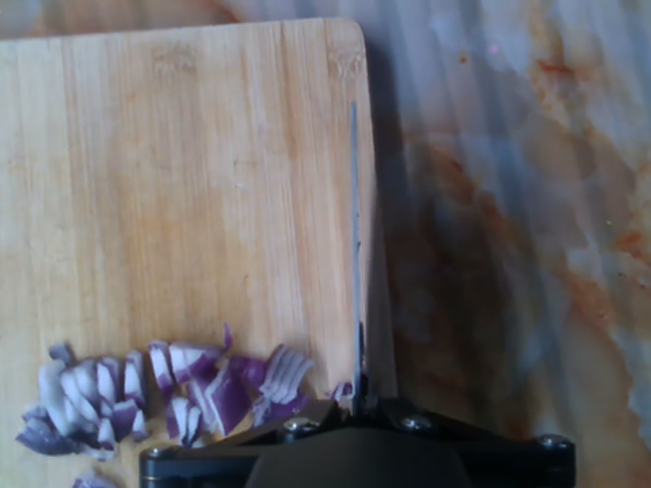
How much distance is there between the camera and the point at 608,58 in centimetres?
29.9

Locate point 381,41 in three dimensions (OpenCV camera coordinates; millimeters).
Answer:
(28, -100, 302)

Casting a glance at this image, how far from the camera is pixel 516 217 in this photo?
0.298 metres

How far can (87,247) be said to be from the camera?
28.5 cm

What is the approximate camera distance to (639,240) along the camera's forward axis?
0.296 metres

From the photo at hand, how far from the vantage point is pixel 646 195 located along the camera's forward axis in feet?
0.974

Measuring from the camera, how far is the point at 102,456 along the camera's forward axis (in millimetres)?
280

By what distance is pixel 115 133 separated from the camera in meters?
0.287

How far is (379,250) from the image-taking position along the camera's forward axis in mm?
284

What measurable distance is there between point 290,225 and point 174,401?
0.093 m

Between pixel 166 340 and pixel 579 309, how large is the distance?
19.8 cm

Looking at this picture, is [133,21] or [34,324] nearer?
[34,324]

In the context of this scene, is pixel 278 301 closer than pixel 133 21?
Yes

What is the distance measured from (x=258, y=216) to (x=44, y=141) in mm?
101

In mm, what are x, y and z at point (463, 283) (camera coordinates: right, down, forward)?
(68, 20, 298)

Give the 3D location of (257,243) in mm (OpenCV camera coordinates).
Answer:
(-31, 0, 284)

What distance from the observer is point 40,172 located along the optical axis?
287 mm

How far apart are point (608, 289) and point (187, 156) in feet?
0.698

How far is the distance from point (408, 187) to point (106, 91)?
5.79 inches
